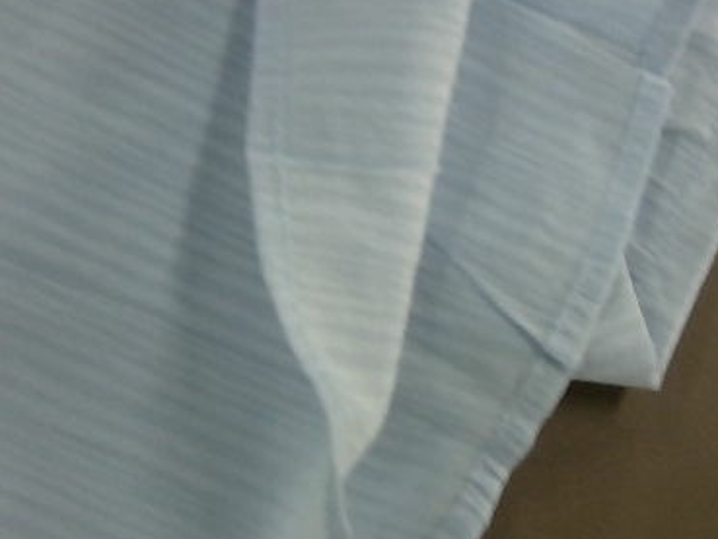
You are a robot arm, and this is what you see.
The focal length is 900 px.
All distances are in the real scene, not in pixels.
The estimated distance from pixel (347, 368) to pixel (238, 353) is 0.025 meters.
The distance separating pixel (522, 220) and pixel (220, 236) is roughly 0.073 meters.
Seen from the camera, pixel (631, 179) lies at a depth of 0.223 meters.
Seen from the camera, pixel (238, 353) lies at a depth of 0.208 meters.
